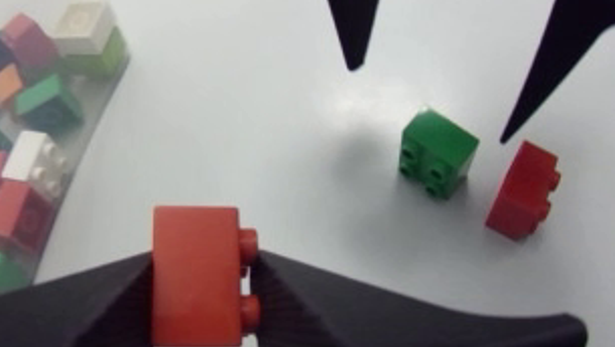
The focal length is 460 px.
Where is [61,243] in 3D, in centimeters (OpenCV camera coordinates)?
(-13.5, 4.1, 22.6)

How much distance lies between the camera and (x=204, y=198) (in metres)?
0.232

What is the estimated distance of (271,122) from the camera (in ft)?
0.821

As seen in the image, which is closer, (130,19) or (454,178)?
(454,178)

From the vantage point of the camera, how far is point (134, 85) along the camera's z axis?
0.277m

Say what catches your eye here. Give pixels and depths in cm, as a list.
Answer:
- held red brick (196,275): 10.2 cm
- loose red brick (521,190): 18.1 cm
- green brick (440,146): 19.5 cm

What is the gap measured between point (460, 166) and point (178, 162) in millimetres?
148

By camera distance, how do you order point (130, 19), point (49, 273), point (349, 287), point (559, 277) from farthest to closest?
point (130, 19) → point (49, 273) → point (559, 277) → point (349, 287)

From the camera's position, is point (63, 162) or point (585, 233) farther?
point (63, 162)

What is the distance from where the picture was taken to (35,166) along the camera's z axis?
0.687ft

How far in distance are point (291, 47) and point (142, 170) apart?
0.387ft

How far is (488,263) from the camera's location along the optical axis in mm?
199

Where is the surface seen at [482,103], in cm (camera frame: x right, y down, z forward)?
(9.9, -3.6, 24.0)

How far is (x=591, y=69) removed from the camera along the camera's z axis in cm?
24.3

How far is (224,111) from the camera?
10.16 inches

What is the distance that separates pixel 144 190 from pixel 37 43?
9.9 cm

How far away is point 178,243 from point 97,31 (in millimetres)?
200

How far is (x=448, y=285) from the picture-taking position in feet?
0.646
